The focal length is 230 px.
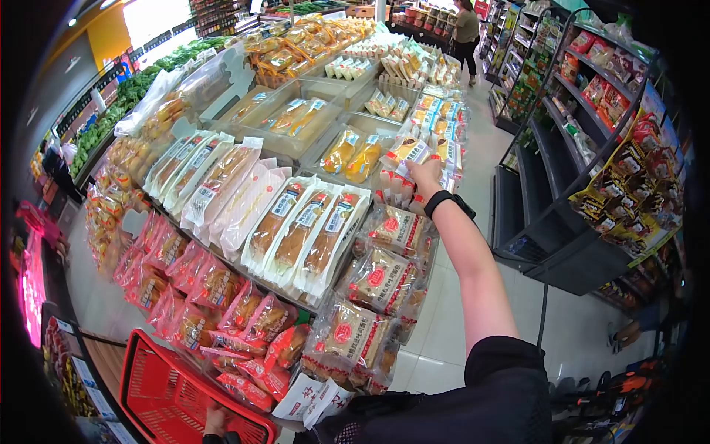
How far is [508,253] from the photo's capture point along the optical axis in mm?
1257

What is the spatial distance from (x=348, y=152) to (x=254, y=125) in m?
0.304

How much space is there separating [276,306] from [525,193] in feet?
4.992

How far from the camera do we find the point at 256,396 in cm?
32.6

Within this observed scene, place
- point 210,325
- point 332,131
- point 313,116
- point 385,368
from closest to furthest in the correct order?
point 385,368 → point 210,325 → point 313,116 → point 332,131

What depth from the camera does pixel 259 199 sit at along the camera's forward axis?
46.1 centimetres

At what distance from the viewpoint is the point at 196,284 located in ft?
1.376

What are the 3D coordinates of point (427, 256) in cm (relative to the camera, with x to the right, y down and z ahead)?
(17.9, 9.8, 53.9)

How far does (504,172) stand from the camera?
1618 mm

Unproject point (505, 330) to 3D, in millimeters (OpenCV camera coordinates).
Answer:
(176, 131, 198)

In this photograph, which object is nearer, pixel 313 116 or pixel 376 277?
pixel 376 277

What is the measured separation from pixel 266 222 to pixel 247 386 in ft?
1.194

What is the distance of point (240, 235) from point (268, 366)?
284mm

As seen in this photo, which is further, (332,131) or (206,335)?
(332,131)

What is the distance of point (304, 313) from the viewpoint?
512mm

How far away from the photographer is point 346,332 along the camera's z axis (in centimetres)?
37.5

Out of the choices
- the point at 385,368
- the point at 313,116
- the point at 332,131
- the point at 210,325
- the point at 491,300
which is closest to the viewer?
the point at 491,300

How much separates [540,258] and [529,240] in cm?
17.8

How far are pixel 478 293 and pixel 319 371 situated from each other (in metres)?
0.344

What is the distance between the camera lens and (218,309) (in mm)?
489

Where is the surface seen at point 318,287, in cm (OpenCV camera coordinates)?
(-6.7, 13.0, 40.4)

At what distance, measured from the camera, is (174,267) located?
44.2cm

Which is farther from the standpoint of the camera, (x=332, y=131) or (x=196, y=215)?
(x=332, y=131)
